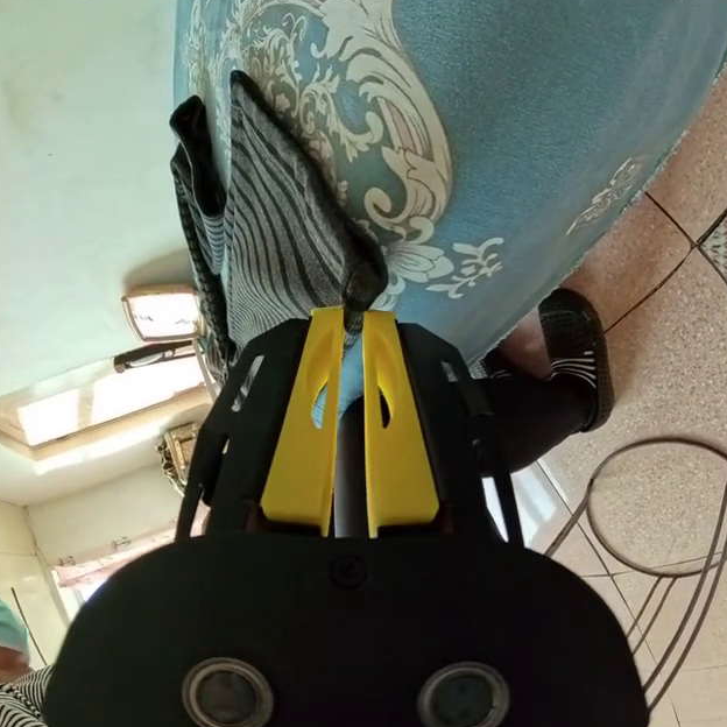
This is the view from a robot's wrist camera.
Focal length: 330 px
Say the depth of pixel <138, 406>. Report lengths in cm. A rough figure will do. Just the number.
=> 224
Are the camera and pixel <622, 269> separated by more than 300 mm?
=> Yes
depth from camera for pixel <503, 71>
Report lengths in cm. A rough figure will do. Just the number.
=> 9
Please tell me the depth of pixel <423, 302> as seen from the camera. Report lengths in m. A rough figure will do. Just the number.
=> 0.21
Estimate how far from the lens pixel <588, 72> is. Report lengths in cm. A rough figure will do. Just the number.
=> 8
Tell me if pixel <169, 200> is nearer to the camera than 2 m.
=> Yes
